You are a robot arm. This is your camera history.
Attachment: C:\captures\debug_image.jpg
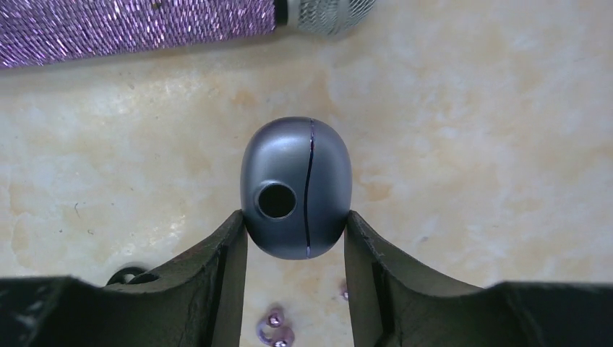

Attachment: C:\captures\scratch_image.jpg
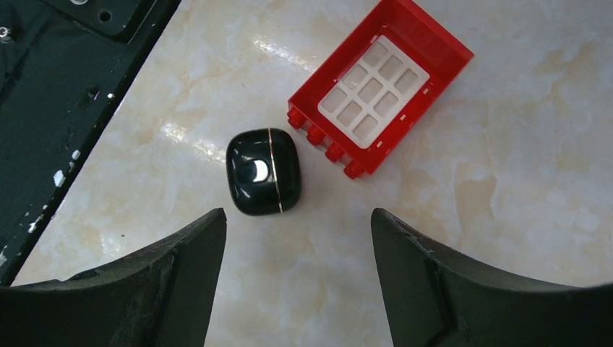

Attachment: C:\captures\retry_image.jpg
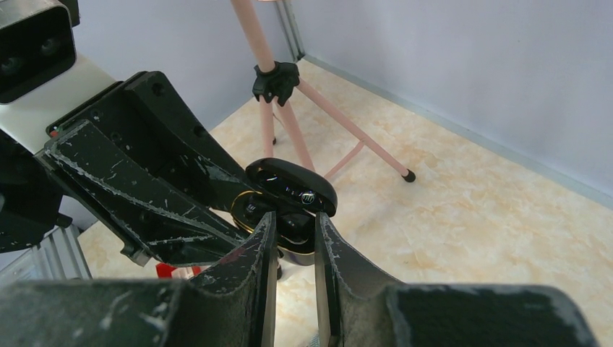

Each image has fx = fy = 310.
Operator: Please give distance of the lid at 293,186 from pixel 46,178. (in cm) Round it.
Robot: Around 19 centimeters.
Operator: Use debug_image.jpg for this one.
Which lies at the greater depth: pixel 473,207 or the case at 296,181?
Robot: Pixel 473,207.
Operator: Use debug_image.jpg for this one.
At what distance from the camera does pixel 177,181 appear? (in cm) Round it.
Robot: Around 19 centimeters.
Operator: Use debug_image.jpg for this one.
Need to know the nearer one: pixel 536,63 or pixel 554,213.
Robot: Pixel 536,63.
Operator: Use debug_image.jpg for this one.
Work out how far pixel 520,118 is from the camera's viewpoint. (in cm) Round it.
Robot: Around 24 centimeters.
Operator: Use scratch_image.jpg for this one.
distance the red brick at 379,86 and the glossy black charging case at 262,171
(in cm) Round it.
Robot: Around 10 centimeters.
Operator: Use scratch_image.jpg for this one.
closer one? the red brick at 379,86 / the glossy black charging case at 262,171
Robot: The glossy black charging case.
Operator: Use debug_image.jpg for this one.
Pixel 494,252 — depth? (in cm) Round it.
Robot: Around 26 centimeters.
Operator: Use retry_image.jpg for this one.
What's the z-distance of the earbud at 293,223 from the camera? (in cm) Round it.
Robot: Around 15 centimeters.
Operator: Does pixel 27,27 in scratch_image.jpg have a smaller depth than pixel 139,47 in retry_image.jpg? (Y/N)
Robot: Y.
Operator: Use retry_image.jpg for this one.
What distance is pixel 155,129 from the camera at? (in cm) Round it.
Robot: Around 18 centimeters.
